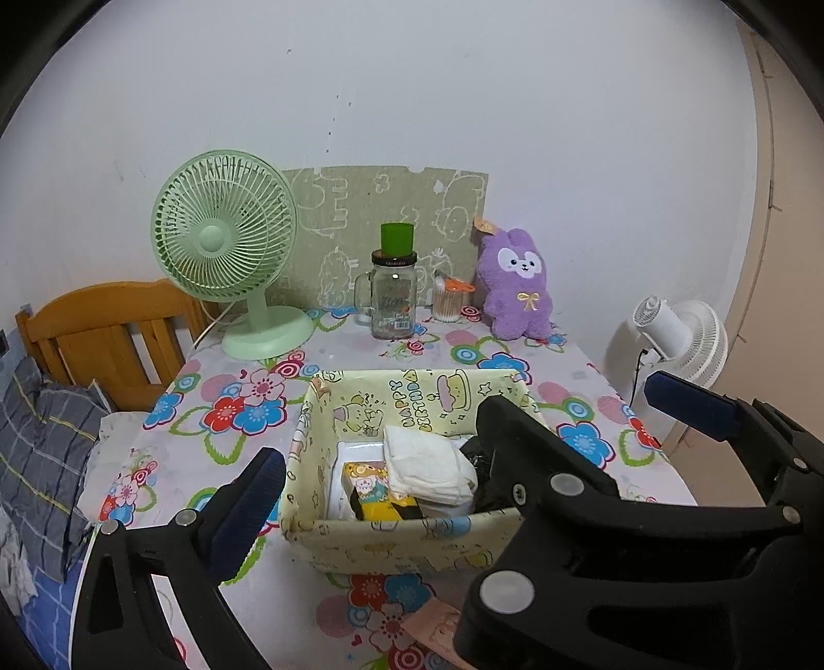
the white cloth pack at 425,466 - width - 8.0cm.
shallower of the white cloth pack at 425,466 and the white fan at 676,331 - The white cloth pack.
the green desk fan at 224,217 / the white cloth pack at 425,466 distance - 35.6cm.
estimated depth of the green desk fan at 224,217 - 30.4cm.
